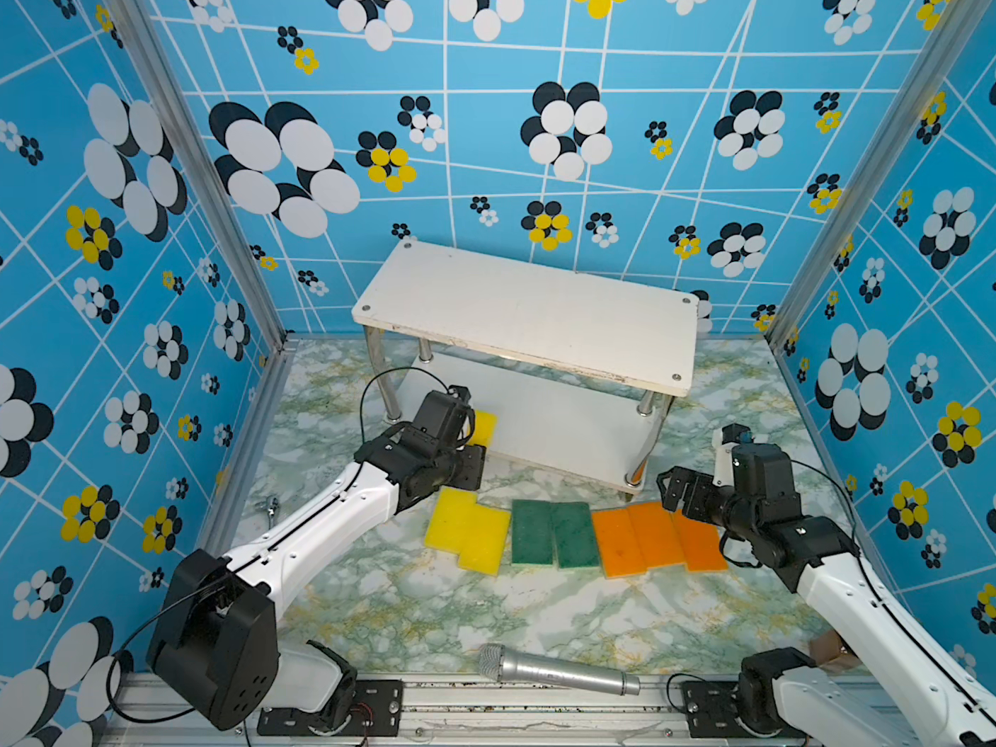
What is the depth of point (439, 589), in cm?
86.8
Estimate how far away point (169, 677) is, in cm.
43.5
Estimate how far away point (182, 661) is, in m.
0.433
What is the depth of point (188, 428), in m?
0.934
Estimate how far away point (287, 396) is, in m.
1.126
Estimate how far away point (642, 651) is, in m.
0.806
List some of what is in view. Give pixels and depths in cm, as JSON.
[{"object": "silver microphone", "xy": [496, 660], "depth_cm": 75.8}]
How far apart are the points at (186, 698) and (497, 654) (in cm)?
44.2
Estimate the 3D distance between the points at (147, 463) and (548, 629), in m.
0.688
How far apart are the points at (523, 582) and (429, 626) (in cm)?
16.8
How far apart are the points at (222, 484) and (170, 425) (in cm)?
21.2
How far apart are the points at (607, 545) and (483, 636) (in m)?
0.254
